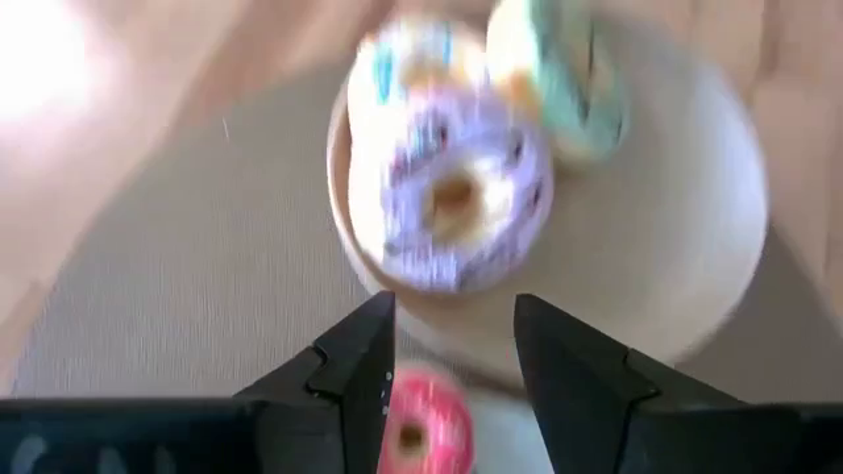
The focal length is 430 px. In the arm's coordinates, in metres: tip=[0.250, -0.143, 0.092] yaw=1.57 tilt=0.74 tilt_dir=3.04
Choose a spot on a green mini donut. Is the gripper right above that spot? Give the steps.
Green mini donut: at (551, 67)
Going straight down, the gripper lands at: (437, 349)
Gap right in the image ≈ 0.043 m
Gap up in the image ≈ 0.105 m
Image right, in the arm's axes = (cos(yaw), sin(yaw)) = (cos(1.57), sin(1.57)) = (0.001, 1.000)
Image up, in the arm's axes = (-sin(yaw), cos(yaw)) = (-1.000, 0.001)
Move = gap right × image right + gap up × image up = 0.043 × (0.001, 1.000) + 0.105 × (-1.000, 0.001) = (-0.105, 0.043) m
Target = tip + move = (0.250, -0.143) + (-0.105, 0.043) = (0.145, -0.100) m
Length of the move = √((-0.105)² + 0.043²) = 0.113 m
Lined up (within 0.02 m)? 0.113 ≥ 0.02, so no
